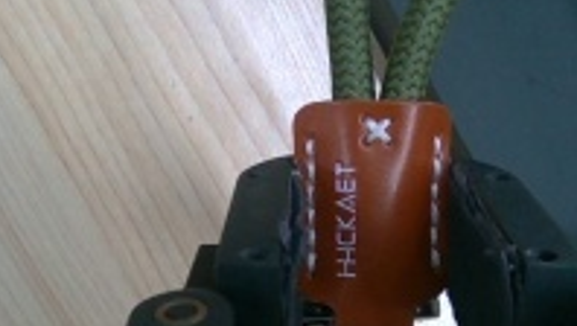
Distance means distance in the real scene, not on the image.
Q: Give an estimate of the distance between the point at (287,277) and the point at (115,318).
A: 17.2 centimetres.
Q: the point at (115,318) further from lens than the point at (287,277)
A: Yes.
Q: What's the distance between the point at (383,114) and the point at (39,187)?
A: 17.5 centimetres.
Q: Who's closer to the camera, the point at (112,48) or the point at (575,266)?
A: The point at (575,266).
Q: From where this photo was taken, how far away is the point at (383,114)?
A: 9.5 centimetres.
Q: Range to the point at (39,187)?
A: 23.4 centimetres.
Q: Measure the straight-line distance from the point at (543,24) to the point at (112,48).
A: 17.3 centimetres.
